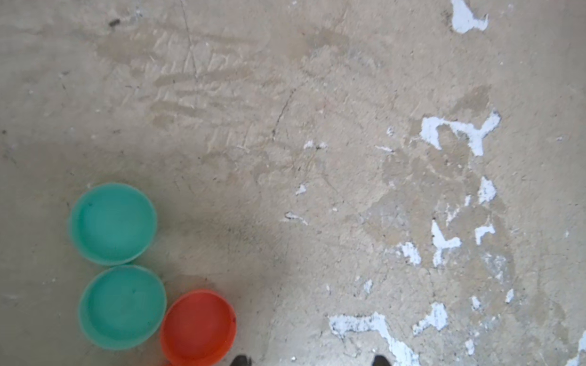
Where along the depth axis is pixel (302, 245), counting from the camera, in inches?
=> That's 5.5 in.
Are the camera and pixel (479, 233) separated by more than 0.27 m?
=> no
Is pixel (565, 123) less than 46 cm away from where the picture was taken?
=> yes
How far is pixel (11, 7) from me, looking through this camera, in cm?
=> Its depth is about 11.8 cm.
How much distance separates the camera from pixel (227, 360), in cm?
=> About 12.6 cm.
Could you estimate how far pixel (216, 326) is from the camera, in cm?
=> Estimated at 12.3 cm.
